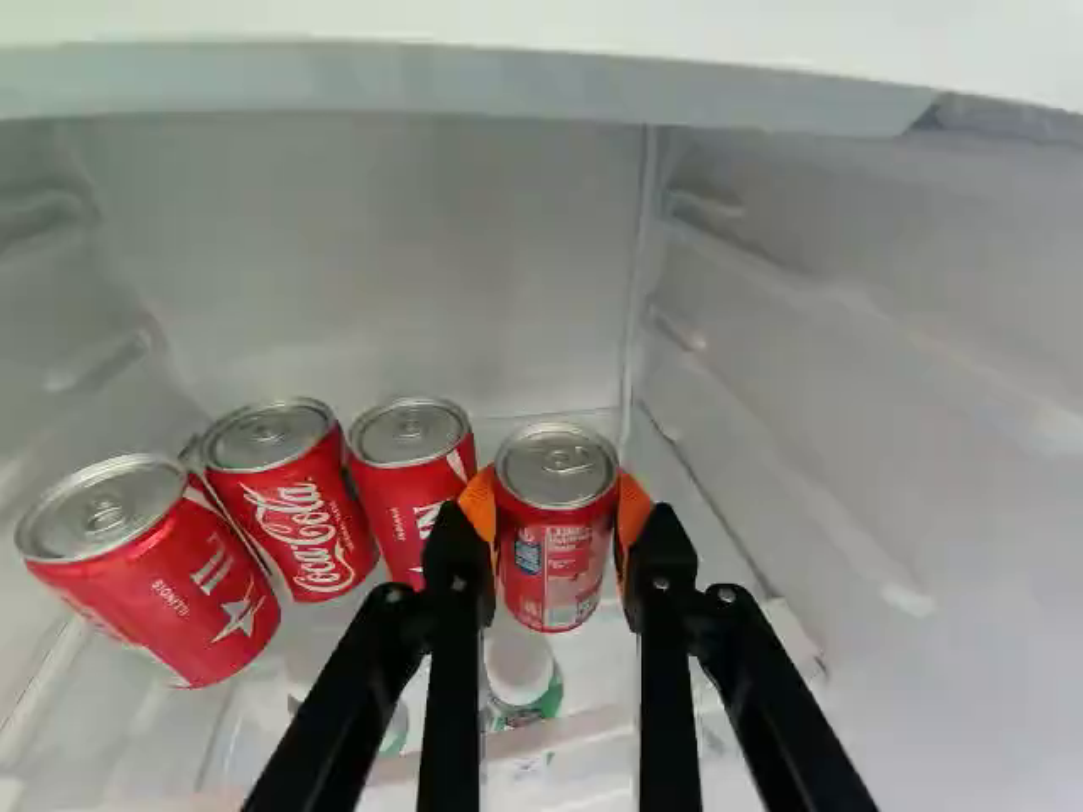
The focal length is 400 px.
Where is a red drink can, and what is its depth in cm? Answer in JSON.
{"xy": [273, 455], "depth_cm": 17.4}
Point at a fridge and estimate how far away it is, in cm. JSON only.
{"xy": [802, 295], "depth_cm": 19.7}
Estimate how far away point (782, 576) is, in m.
0.233
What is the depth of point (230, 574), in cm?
17.4
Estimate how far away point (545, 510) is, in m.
0.129
